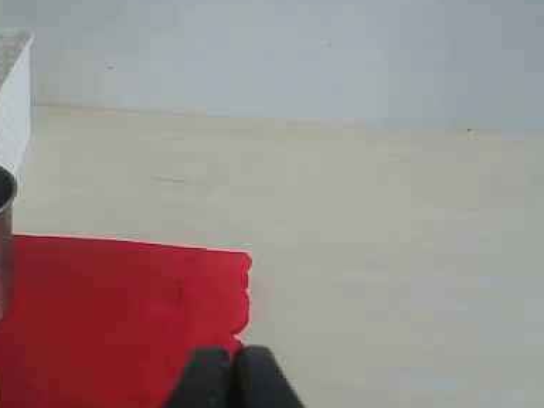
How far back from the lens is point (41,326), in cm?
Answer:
I'd estimate 39.5 centimetres.
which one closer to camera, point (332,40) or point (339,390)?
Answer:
Point (339,390), I think.
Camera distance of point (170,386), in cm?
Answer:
Depth: 36.7 centimetres.
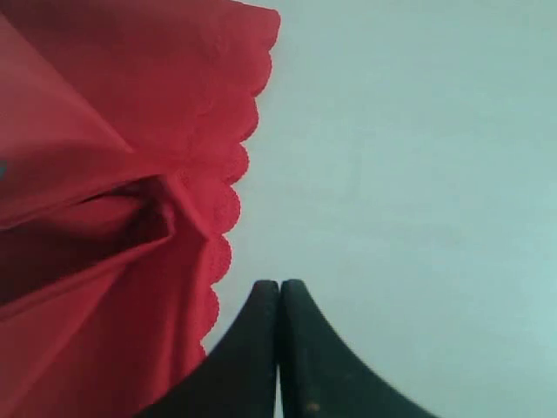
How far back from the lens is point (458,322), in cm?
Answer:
I'd estimate 31.5 centimetres.
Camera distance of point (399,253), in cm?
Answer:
Depth: 32.1 centimetres.
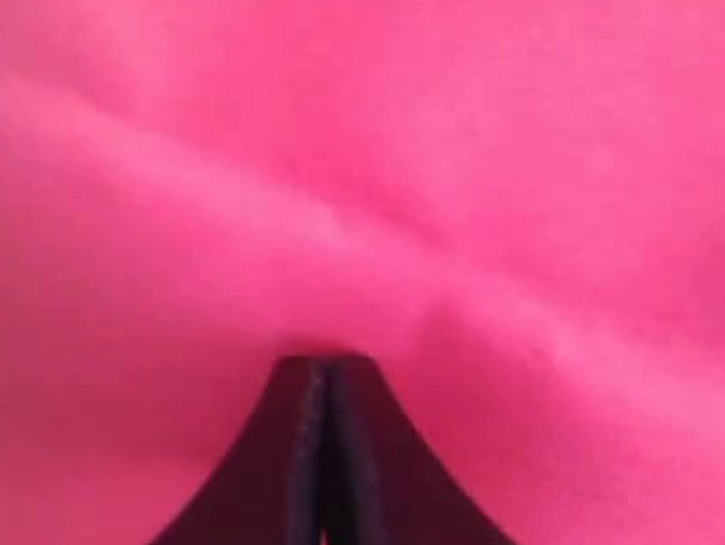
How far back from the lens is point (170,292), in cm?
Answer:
I'd estimate 11.8 centimetres.
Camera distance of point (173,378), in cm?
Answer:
Depth: 12.1 centimetres.
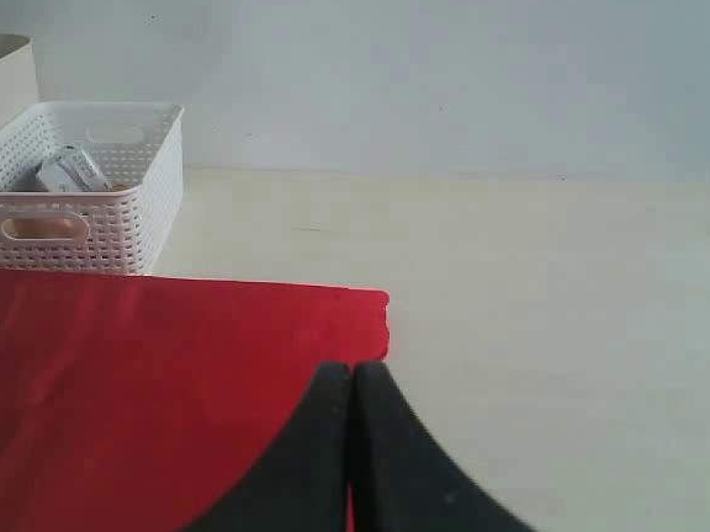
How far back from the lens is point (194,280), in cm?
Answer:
I'd estimate 46.4 centimetres.
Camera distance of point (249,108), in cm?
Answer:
Depth: 65.4 centimetres.
